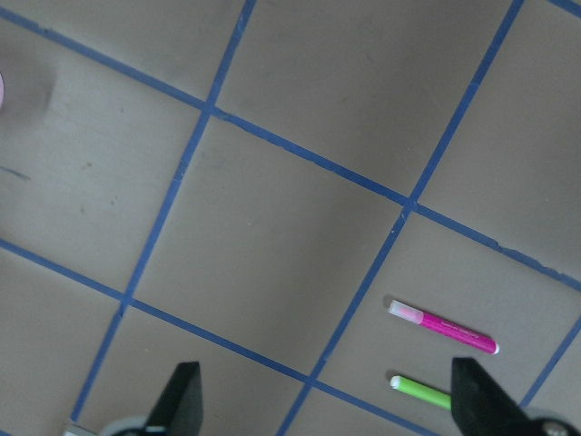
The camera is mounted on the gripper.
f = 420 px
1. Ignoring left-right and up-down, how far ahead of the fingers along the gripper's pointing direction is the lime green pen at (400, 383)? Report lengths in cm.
Roughly 31 cm ahead of the tips.
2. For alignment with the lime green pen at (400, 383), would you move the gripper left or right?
Right, as far as I can tell.
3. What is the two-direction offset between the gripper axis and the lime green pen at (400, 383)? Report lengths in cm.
Shift 11 cm right and 17 cm down.
